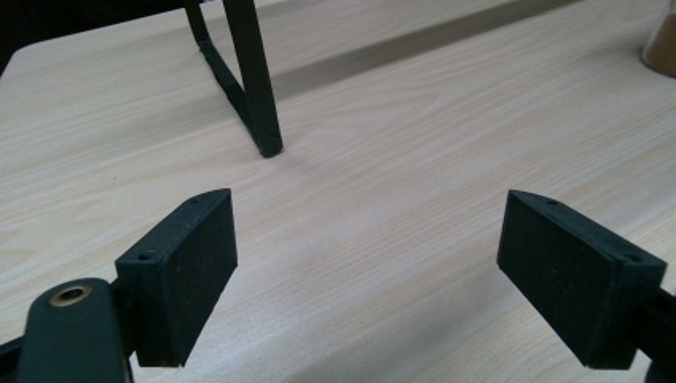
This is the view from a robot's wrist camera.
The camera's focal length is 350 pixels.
**Question:** Camera distance of the point at (112,91)? Answer in a sentence.
**Answer:** From the viewpoint of this photo, the point at (112,91) is 0.230 m away.

**Question:** Camera distance of the point at (227,318)? Answer in a sentence.
**Answer:** From the viewpoint of this photo, the point at (227,318) is 0.106 m away.

**Question:** Camera distance of the point at (185,91)? Answer in a sentence.
**Answer:** From the viewpoint of this photo, the point at (185,91) is 0.219 m away.

**Question:** Camera distance of the point at (53,144)? Answer in a sentence.
**Answer:** From the viewpoint of this photo, the point at (53,144) is 0.188 m away.

**Question:** Camera distance of the point at (467,224)? Answer in a sentence.
**Answer:** From the viewpoint of this photo, the point at (467,224) is 0.123 m away.

**Question:** Camera distance of the point at (211,173)? Answer in a sentence.
**Answer:** From the viewpoint of this photo, the point at (211,173) is 0.158 m away.

**Question:** Camera-to-point at (606,209) range? Answer in a sentence.
**Answer:** The point at (606,209) appears at a camera distance of 0.121 m.

**Question:** How far does the point at (211,173) sit from the point at (227,318)? Answer in a sentence.
**Answer:** Measured in 3D, the distance from the point at (227,318) to the point at (211,173) is 0.074 m.

